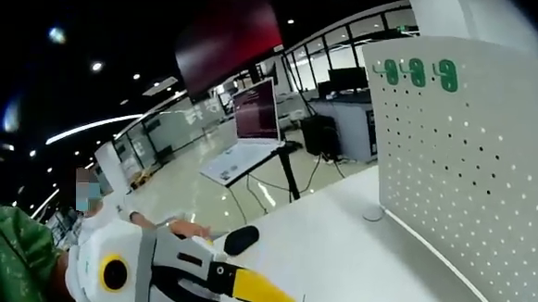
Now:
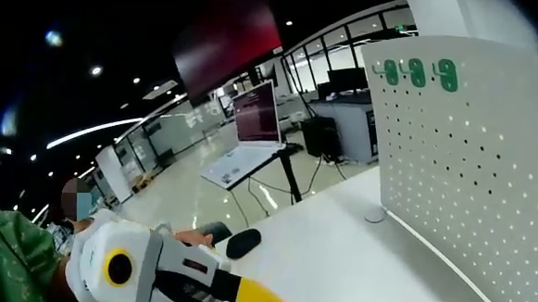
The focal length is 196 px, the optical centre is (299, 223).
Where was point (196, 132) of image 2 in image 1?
[196, 128]
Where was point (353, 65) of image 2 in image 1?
[353, 64]
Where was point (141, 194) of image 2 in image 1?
[139, 190]
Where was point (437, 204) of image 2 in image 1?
[435, 203]
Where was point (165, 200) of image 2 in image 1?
[163, 197]
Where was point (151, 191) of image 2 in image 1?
[149, 188]
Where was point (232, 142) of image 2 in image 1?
[232, 139]
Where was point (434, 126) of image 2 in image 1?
[434, 126]
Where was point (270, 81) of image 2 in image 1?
[271, 79]
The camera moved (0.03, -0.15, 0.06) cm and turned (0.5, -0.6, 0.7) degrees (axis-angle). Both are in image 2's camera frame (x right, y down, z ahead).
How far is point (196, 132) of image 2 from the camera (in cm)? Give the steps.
Match in image 1: (196, 128)
Lens distortion: too large to triangulate
Depth ≈ 525.2 cm
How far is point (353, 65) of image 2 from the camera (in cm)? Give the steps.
Match in image 1: (353, 64)
Lens distortion: too large to triangulate
Depth ≈ 313.2 cm
